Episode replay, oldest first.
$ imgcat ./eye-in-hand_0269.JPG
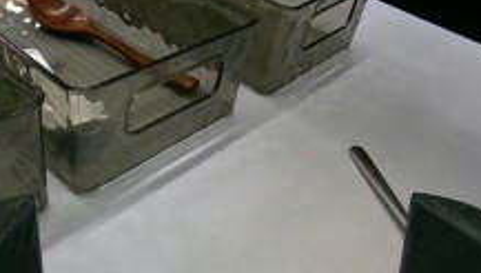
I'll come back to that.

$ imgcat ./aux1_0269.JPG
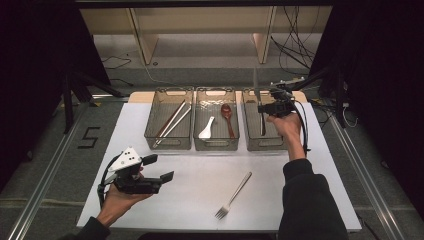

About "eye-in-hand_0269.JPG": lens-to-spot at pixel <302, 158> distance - 354 millimeters
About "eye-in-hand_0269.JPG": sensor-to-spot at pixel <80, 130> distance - 251 millimeters
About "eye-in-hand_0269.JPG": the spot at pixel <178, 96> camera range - 380 millimeters
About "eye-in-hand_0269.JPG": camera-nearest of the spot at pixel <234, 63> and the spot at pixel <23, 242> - The spot at pixel <23, 242>
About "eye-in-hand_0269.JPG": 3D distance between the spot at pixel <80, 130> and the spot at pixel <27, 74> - 42 millimeters
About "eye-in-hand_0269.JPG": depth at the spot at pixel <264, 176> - 332 millimeters
